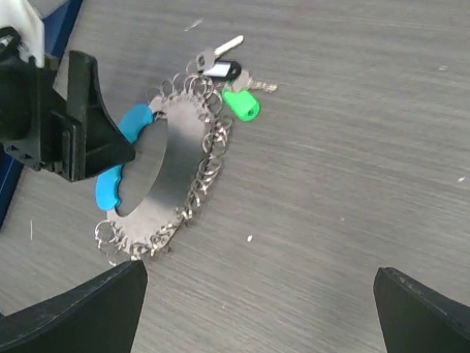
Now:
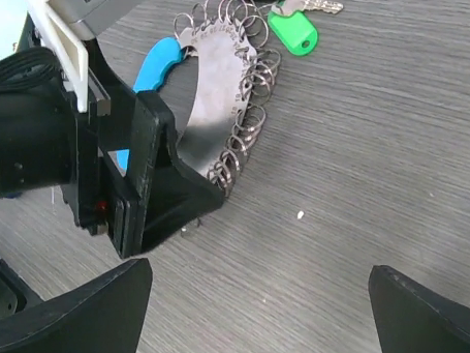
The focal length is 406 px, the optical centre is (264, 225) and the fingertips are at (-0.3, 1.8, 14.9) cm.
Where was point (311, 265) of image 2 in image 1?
[259, 276]
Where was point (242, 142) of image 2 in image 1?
[202, 183]
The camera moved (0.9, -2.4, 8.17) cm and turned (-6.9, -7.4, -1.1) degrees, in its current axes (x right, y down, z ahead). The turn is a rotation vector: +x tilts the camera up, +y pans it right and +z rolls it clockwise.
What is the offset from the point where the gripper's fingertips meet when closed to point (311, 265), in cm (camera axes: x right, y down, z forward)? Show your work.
In image 1: (259, 276)
Lens distortion: small
Without the rotation = (259, 276) rotated by (6.9, 7.4, 1.1) degrees = (311, 227)
Shift in y = 227 - 265 = -38 px
Pixels from centre = 227 - 225 = 2 px
Depth = (focal length * move down - pixels from centre * move ahead) / shift = (406 * (-2.4) - 2 * 8.17) / (-38) = (-974.4 - 16.34) / (-38) = -990.74 / (-38) = 26.1 cm
Right of the camera = (x - centre x) * depth / focal length = (311 - 264) * 26.1 / 406 = 3.0 cm
Down from the camera = (y - centre y) * depth / focal length = (265 - 225) * 26.1 / 406 = 2.6 cm
From the fingertips = (right, down, depth) - fingertips = (3.0, 2.6, 26.1) - (-0.3, 1.8, 14.9) = (3.3, 0.8, 11.2) cm
Between the fingers? no
